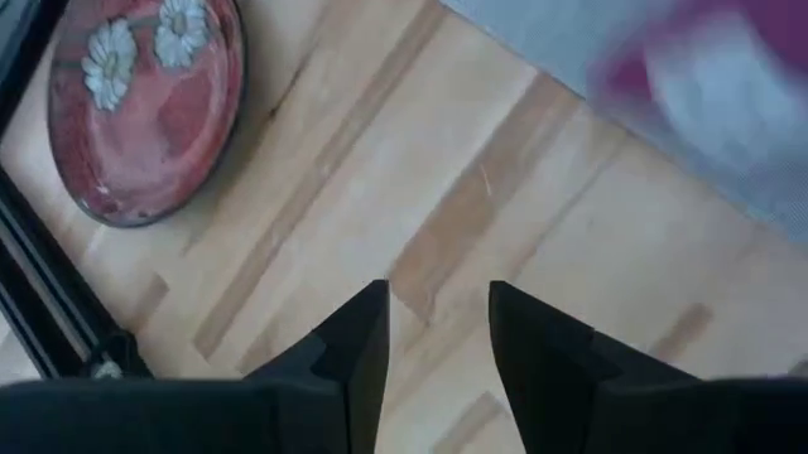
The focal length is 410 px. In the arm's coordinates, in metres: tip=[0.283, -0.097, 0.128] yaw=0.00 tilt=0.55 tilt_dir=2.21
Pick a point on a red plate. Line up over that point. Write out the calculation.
Red plate: at (139, 100)
Going straight down, the gripper lands at: (506, 281)
Offset right in the picture ~ -0.286 m
Offset up in the picture ~ 0.144 m
Picture right, in the arm's axes = (cos(yaw), sin(yaw)) = (cos(0.00), sin(0.00)) = (1.000, 0.000)
Picture up, in the arm's axes = (-sin(yaw), cos(yaw)) = (0.000, 1.000)
Move = offset right * picture right + offset up * picture up = -0.286 * (1.000, 0.000) + 0.144 * (0.000, 1.000) = (-0.286, 0.144) m
New position = tip + move = (0.283, -0.097) + (-0.286, 0.144) = (-0.003, 0.047) m
Distance to move = sqrt((-0.286)**2 + 0.144**2) = 0.320 m
Lined up before moving (within 0.02 m)? 0.320 >= 0.02, so no
